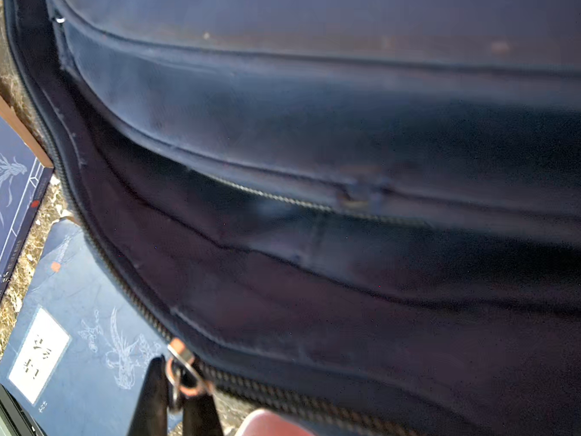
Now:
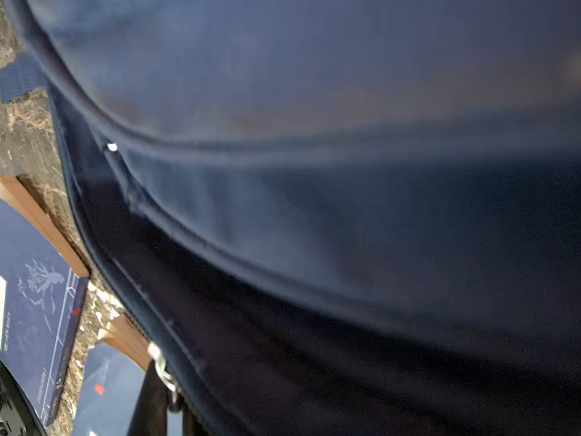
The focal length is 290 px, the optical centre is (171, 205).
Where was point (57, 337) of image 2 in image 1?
[10, 230]
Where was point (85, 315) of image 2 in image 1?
[43, 209]
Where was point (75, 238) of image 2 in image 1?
[40, 131]
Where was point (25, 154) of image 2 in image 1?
out of view
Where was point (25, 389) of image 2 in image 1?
out of view
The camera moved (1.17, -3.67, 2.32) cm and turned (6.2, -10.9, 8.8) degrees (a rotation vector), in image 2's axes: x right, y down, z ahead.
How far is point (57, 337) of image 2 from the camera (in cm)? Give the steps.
Match in image 1: (10, 230)
Lens distortion: small, but non-square pixels can throw off triangulation
Estimated depth ≈ 22.9 cm
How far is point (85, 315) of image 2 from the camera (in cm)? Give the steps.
Match in image 1: (43, 209)
Lens distortion: small, but non-square pixels can throw off triangulation
Estimated depth ≈ 21.4 cm
